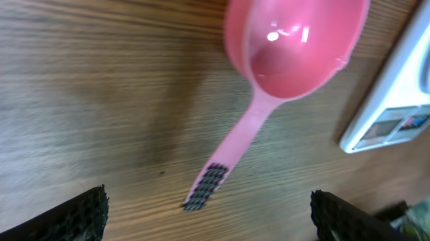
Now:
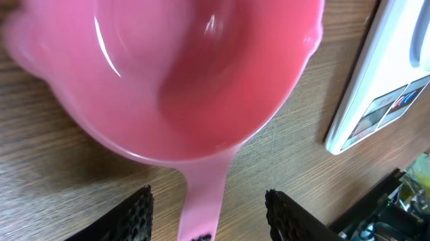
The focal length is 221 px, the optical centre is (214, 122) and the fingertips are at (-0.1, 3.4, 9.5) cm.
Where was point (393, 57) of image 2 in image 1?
[405, 79]
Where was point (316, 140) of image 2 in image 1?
[333, 137]
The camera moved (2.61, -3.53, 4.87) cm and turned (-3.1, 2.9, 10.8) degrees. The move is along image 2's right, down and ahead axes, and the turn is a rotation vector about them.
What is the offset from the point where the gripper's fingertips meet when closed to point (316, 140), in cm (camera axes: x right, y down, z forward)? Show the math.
In image 1: (333, 137)
Lens distortion: small
With the camera's turn undone = (333, 137) rotated by (3.1, -2.9, -10.8) degrees = (319, 104)
Shift in y = 104 - 140 = -36 px
Pixels from centre = 104 - 122 = -18 px
Depth = (focal length × move down - pixels from centre × move ahead) / shift = (221 × (-3.53) - (-18) × 4.87) / (-36) = (-780.13 - (-87.66)) / (-36) = -692.47 / (-36) = 19.2 cm
Right of the camera = (x - centre x) × depth / focal length = (316 - 214) × 19.2 / 221 = 8.9 cm
Down from the camera = (y - centre y) × depth / focal length = (140 - 122) × 19.2 / 221 = 1.6 cm
From the fingertips = (right, down, depth) - fingertips = (8.9, 1.6, 19.2) - (-0.1, 3.4, 9.5) = (9.0, -1.8, 9.7) cm
Would closing now pinch that exact spot? no
